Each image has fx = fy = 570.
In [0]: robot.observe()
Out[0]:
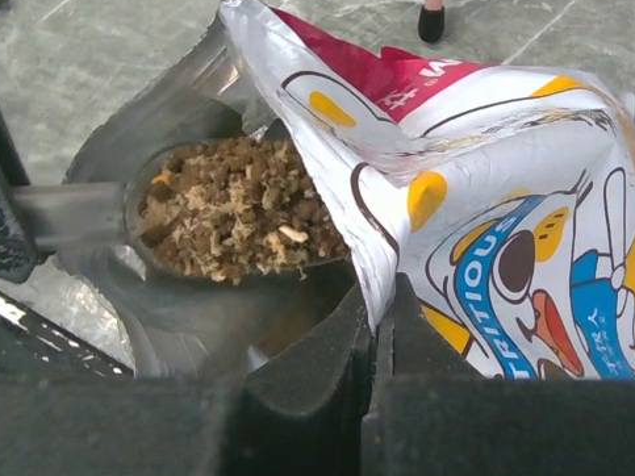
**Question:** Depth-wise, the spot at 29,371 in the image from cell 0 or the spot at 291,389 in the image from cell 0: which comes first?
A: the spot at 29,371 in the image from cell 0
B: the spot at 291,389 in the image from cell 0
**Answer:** B: the spot at 291,389 in the image from cell 0

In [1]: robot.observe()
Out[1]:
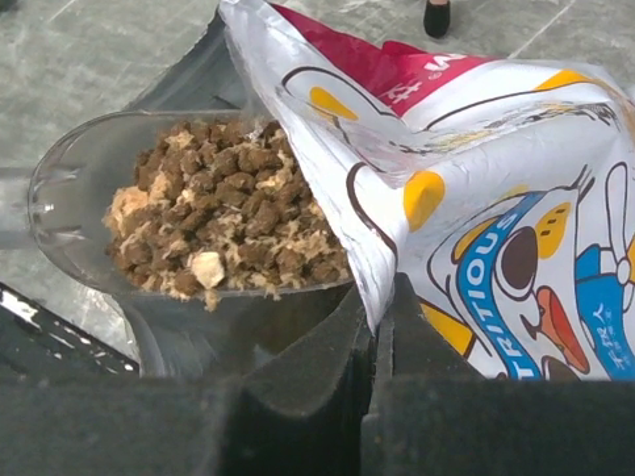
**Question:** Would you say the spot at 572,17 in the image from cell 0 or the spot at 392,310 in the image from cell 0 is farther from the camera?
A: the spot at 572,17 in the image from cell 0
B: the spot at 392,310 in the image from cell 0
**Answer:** A: the spot at 572,17 in the image from cell 0

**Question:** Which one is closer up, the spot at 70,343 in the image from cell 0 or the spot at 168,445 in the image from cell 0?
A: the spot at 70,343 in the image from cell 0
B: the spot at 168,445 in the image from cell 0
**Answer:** B: the spot at 168,445 in the image from cell 0

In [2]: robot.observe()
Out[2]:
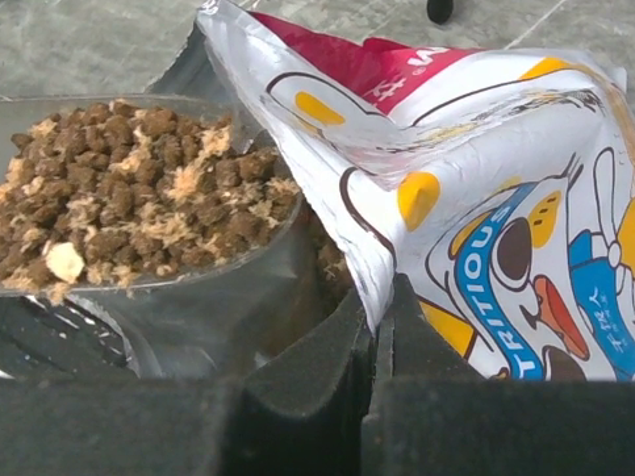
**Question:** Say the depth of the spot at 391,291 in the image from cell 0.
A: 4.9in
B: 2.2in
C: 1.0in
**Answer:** A: 4.9in

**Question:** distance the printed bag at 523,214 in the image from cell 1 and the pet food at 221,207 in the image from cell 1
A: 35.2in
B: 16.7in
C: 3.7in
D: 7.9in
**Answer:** C: 3.7in

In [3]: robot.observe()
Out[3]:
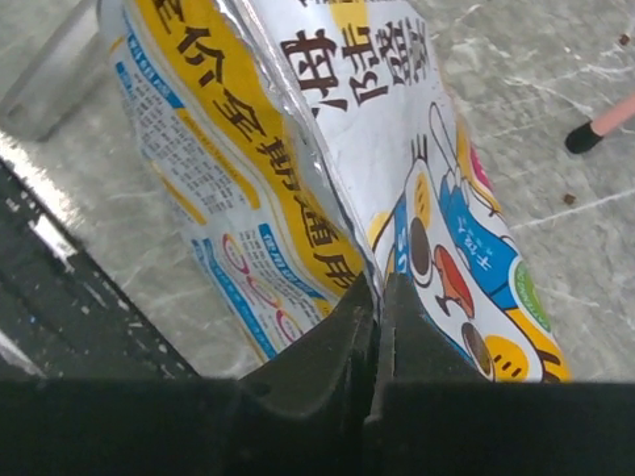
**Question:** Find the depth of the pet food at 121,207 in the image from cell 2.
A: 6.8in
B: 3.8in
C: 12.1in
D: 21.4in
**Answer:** A: 6.8in

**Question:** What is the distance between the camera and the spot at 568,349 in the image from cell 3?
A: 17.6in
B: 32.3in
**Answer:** A: 17.6in

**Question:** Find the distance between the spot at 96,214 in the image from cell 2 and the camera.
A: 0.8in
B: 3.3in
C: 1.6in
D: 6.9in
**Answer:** D: 6.9in

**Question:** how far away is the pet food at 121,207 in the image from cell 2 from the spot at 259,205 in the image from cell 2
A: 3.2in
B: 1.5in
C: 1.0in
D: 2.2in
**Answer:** B: 1.5in

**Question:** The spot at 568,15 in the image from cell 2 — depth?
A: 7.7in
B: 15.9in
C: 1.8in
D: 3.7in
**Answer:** B: 15.9in

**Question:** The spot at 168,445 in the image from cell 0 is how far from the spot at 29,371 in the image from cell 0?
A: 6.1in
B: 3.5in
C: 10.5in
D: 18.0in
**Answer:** D: 18.0in

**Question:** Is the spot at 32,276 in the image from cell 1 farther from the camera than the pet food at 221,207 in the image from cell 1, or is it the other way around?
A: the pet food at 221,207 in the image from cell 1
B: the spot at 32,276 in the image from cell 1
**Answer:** B: the spot at 32,276 in the image from cell 1

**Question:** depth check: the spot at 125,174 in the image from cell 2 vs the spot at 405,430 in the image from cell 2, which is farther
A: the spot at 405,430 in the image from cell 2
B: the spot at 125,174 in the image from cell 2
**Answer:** B: the spot at 125,174 in the image from cell 2

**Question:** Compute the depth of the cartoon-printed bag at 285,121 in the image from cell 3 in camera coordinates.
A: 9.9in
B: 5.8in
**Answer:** B: 5.8in

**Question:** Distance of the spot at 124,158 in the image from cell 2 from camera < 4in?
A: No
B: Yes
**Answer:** A: No

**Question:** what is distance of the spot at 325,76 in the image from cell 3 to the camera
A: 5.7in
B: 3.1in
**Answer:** A: 5.7in

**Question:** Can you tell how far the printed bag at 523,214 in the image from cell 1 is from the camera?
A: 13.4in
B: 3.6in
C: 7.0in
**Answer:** C: 7.0in

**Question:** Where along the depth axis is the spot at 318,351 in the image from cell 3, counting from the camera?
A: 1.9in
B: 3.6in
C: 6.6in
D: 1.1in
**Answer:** B: 3.6in

